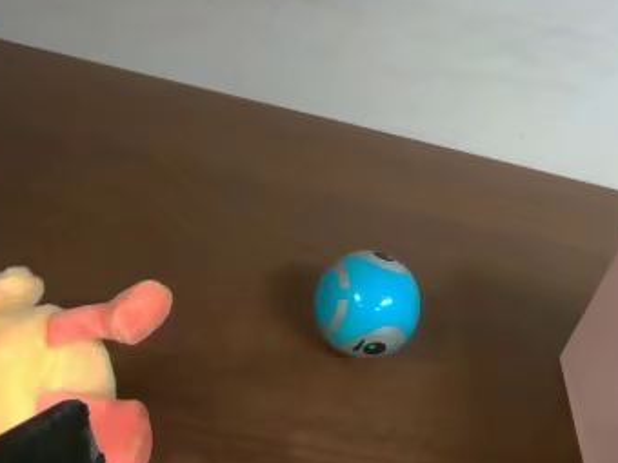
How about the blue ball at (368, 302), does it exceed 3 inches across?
No
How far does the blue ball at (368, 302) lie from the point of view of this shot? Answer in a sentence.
The blue ball at (368, 302) is at a depth of 31.0 centimeters.
